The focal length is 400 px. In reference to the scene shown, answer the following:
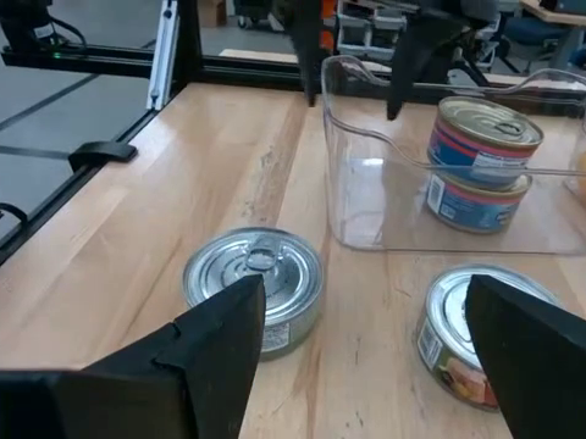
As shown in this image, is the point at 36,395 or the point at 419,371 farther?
the point at 419,371

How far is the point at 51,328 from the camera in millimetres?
271

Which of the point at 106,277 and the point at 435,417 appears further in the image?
the point at 106,277

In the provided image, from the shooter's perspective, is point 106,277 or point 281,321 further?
point 106,277

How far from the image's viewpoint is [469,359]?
213mm

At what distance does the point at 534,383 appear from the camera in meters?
0.072

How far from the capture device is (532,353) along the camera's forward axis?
72 millimetres

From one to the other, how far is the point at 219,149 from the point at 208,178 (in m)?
0.071

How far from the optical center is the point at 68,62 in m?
0.632

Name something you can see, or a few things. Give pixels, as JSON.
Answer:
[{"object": "clear bin", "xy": [359, 183]}]

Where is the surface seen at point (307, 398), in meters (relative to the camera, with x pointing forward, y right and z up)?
(0.234, 0.009, -0.106)

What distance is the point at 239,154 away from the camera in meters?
0.477

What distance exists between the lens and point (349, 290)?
1.012ft

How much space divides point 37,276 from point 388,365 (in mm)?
265

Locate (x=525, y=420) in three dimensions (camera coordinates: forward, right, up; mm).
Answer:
(75, 47, -40)

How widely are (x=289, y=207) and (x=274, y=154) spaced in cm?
11.5

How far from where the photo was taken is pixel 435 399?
0.229 m

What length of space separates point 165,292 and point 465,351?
209 mm
